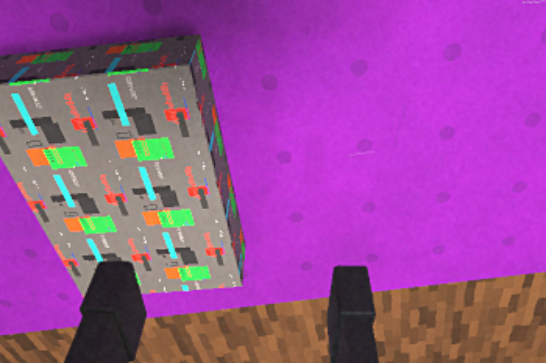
Prompt: Check whether the box near (119, 158) sits less than 40cm away from the jaw tips. (yes/no)
Response: Yes.

Prompt: I need to center on the spot at pixel (113, 61). Shift left or right?
Response: left

Prompt: if the hand moves 8.4cm straight ahead, does it still fall short of the spot at pixel (113, 61)
(yes/no)
Response: Yes.

